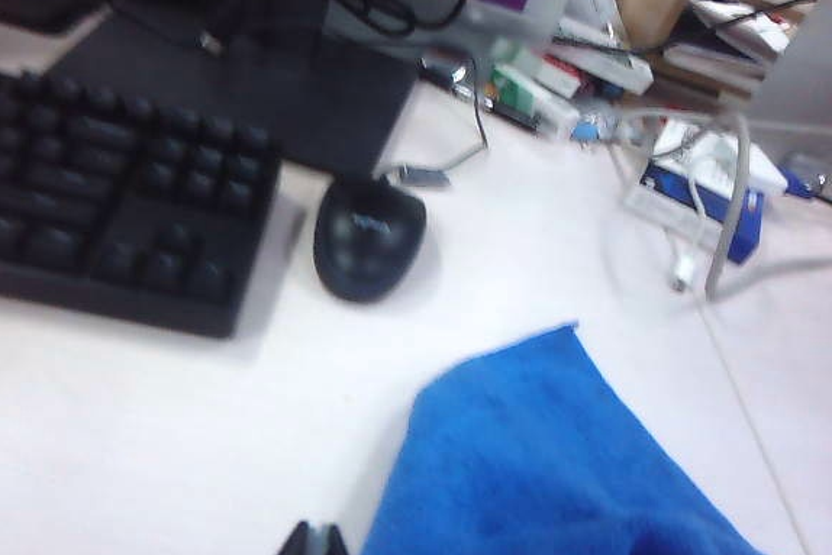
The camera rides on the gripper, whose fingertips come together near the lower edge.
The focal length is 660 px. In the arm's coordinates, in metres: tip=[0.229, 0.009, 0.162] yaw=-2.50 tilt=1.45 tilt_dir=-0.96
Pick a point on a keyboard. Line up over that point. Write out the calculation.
Keyboard: pixel (73, 203)
Where the gripper would land: below the picture
Offset right in the picture ≈ -0.114 m
Offset up in the picture ≈ 0.206 m
Picture right, in the arm's axes = (cos(yaw), sin(yaw)) = (cos(-2.50), sin(-2.50)) = (-0.801, -0.598)
Picture up, in the arm's axes = (-sin(yaw), cos(yaw)) = (0.598, -0.801)
Move = offset right * picture right + offset up * picture up = -0.114 * (-0.801, -0.598) + 0.206 * (0.598, -0.801) = (0.215, -0.097) m
Goal = tip + move = (0.229, 0.009) + (0.215, -0.097) = (0.444, -0.088) m
Distance to move = sqrt(0.215^2 + (-0.097)^2) = 0.236 m
Lined up before moving (within 0.02 m)? 0.236 >= 0.02, so no
